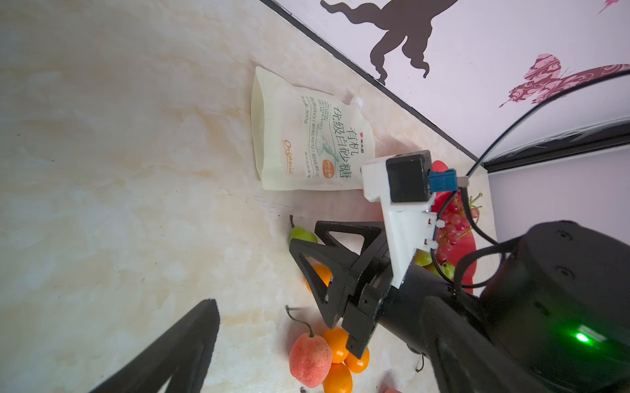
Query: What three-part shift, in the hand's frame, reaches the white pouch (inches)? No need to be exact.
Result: Travel 0 inches to the left, 1 inch up and 9 inches forward.
